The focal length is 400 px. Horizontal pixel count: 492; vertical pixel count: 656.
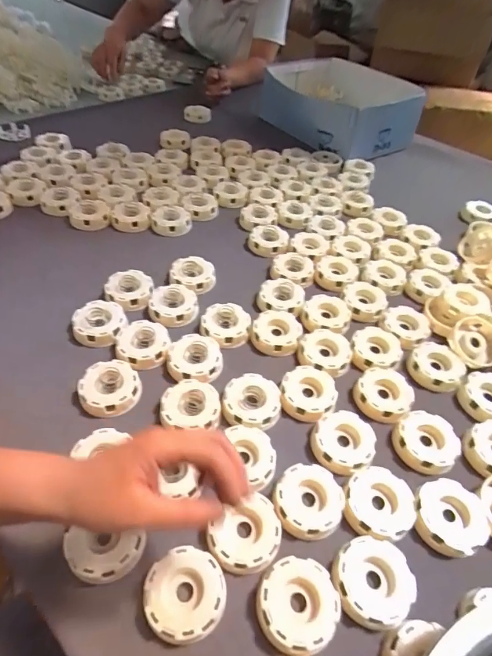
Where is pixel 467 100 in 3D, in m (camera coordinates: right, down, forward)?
(1.173, -1.207, 2.129)

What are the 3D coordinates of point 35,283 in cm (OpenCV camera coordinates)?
(-35.3, -7.4, 67.2)

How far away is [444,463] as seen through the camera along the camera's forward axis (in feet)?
1.385

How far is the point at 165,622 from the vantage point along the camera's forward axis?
316mm

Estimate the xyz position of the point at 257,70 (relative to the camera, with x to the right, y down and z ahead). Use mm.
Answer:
(36, -811, 1265)

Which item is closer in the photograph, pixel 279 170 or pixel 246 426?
pixel 246 426

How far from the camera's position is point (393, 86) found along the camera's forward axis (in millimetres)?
1009

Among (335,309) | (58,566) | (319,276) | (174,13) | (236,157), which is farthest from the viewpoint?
(174,13)

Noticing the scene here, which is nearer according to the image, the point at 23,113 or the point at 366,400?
the point at 366,400

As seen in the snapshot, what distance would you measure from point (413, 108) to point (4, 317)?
93.9cm

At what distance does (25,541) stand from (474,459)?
0.453 metres

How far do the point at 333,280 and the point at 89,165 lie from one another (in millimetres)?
539

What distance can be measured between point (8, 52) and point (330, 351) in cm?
115.9

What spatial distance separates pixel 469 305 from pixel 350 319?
6.91 inches

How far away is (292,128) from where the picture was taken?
100.0 cm

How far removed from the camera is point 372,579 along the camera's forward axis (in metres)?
0.358

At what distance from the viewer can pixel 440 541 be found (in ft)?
1.231

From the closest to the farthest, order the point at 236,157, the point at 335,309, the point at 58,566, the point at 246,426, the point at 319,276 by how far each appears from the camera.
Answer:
the point at 58,566 → the point at 246,426 → the point at 335,309 → the point at 319,276 → the point at 236,157

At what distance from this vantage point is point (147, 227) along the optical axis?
69.7cm

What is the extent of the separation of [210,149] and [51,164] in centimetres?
33.1

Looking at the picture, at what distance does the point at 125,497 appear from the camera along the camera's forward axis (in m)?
0.249

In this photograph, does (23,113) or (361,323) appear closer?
(361,323)

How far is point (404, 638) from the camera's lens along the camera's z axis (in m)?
0.318
